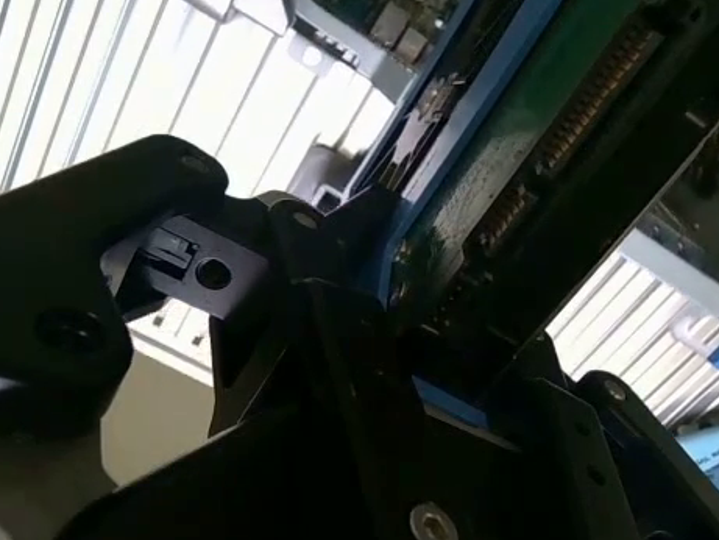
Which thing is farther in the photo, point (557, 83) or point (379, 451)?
point (557, 83)

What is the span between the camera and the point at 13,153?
0.53m

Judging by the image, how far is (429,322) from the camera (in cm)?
11.1

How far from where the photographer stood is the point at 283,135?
49.9 cm

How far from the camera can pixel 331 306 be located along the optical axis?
3.72 inches

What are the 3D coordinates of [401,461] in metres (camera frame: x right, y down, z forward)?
(0.005, 0.022, 0.073)

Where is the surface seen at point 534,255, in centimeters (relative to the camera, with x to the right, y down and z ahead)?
(3.0, -0.3, 10.4)

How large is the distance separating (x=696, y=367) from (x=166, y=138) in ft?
1.87

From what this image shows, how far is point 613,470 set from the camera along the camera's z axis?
0.09 m

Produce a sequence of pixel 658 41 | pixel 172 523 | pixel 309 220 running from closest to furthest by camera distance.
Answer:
pixel 172 523 < pixel 658 41 < pixel 309 220

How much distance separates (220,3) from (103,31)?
0.23m

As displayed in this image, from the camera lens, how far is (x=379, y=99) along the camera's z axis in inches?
18.70

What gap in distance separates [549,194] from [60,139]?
0.52 metres

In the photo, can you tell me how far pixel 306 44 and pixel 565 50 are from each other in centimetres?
22.7

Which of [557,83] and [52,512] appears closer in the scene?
[52,512]

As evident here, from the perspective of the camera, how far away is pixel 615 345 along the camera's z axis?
1.803 feet

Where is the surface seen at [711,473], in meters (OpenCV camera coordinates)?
(0.348, 0.201, 0.588)

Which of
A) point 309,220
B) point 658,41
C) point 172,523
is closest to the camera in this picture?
point 172,523

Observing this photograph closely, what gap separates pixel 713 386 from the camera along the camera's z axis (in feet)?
1.84

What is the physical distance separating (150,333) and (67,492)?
0.57m

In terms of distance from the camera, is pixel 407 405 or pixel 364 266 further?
pixel 364 266

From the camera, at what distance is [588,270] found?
0.10 meters
